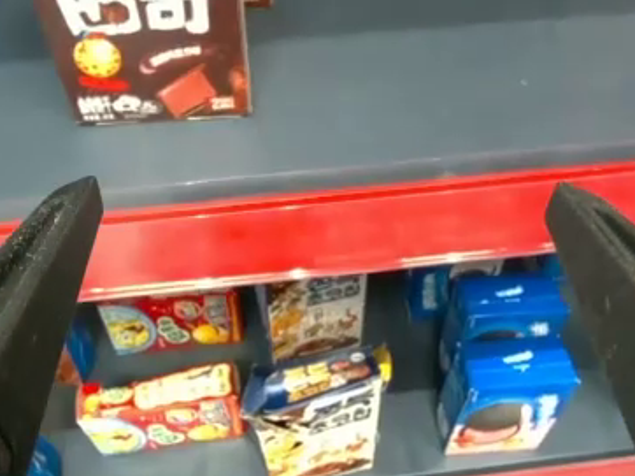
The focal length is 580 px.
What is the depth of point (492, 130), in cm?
27.3
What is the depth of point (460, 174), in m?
0.264
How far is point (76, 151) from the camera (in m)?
0.271
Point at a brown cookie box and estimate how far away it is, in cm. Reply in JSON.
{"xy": [139, 6], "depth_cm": 24.9}
